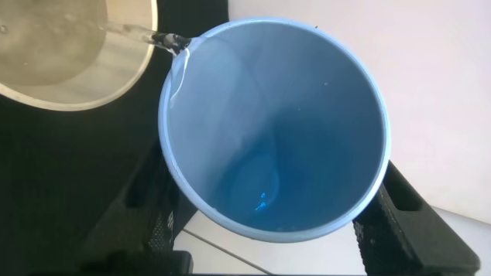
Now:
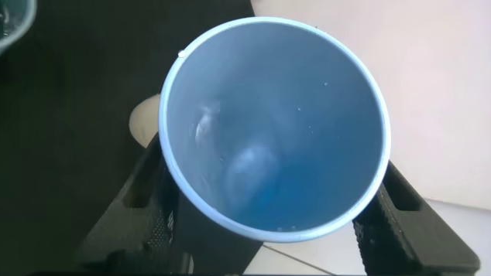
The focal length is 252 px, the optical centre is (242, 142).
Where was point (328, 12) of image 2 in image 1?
out of view
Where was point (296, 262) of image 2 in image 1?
[223, 254]
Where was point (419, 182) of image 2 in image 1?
hidden
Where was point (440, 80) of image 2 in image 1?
[435, 50]
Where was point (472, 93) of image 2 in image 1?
[463, 73]
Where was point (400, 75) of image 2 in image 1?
[391, 34]
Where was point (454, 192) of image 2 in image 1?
hidden
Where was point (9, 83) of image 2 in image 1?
out of view
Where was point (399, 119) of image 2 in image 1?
hidden
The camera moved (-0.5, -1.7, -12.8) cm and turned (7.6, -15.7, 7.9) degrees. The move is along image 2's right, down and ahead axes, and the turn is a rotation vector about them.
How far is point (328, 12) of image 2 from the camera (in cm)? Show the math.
Match in image 1: out of view, so can't triangulate
Depth by eye ≈ 38.8 cm
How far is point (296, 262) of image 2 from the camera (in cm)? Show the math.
Match in image 1: (223, 254)
Lens distortion: small
Corrected for the turn = (223, 254) rotated by (-7.6, 15.7, -7.9) degrees = (314, 297)
Shift in y = 297 - 262 = 35 px
Pixels from centre = 297 - 142 = 155 px
Depth = (focal length × move down - pixels from centre × move ahead) / shift = (252 × (-1.7) - 155 × (-12.8)) / 35 = (-428.4 - (-1984)) / 35 = 1555.6 / 35 = 44.4 cm
